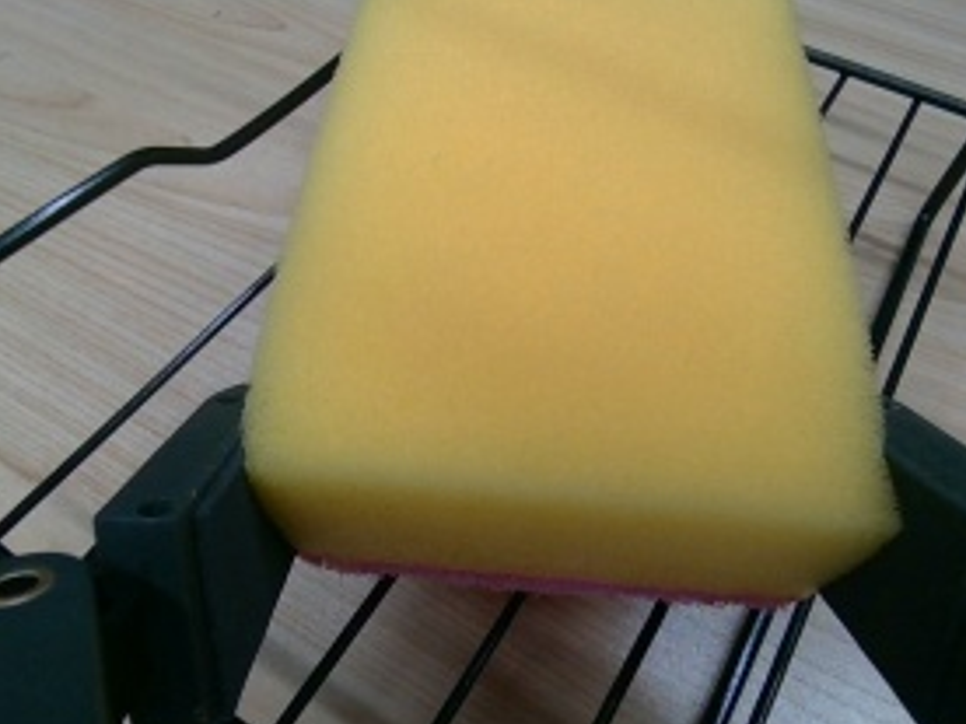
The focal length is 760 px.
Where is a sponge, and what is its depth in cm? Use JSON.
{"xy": [561, 410], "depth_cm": 7.4}
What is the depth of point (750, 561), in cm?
7.4
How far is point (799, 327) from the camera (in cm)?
8.0
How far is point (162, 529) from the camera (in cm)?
6.4
